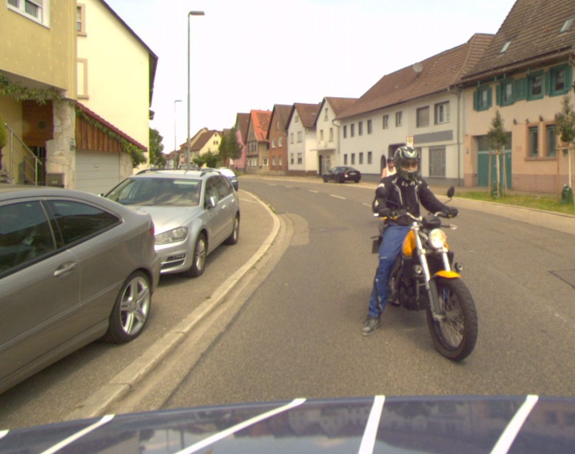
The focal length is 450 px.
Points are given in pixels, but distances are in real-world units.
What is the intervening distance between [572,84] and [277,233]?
14.1 m

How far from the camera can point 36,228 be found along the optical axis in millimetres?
3662

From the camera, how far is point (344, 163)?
44.6 meters

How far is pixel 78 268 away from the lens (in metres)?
3.83

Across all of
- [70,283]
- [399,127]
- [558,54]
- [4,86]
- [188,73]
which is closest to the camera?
[70,283]

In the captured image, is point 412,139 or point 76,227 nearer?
point 76,227

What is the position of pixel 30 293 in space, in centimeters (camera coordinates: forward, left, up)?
(338, 156, -39)

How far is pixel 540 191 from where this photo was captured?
61.2ft

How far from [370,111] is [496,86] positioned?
15.3 metres

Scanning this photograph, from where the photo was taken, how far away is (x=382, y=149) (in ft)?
118

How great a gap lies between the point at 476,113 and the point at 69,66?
19.2 metres

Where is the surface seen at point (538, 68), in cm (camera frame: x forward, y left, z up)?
(1814, -1156, 721)

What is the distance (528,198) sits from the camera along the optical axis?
16.1 m

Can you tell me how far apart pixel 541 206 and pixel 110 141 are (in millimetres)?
14417

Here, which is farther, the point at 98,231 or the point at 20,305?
the point at 98,231

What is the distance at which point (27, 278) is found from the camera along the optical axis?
3550mm

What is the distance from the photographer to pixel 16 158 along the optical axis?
13.7 m

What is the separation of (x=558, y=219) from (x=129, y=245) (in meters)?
10.7

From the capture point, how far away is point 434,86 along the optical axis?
2721 centimetres

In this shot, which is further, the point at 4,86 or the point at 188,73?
the point at 188,73

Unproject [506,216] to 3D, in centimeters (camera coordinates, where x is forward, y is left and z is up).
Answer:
(1205, -637, 27)

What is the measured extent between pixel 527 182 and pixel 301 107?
1640 inches

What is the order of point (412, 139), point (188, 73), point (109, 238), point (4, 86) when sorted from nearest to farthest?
point (109, 238) < point (4, 86) < point (188, 73) < point (412, 139)
